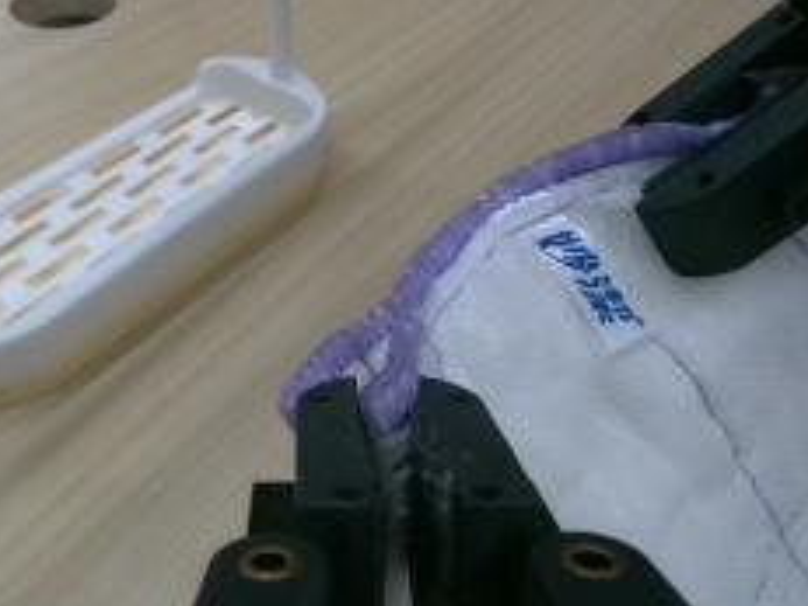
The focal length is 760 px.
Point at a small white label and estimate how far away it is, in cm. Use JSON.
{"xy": [554, 236], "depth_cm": 12.4}
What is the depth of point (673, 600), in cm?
6.2
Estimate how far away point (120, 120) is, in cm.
29.5
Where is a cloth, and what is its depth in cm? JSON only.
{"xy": [701, 401], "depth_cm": 12.1}
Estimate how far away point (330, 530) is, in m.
0.08
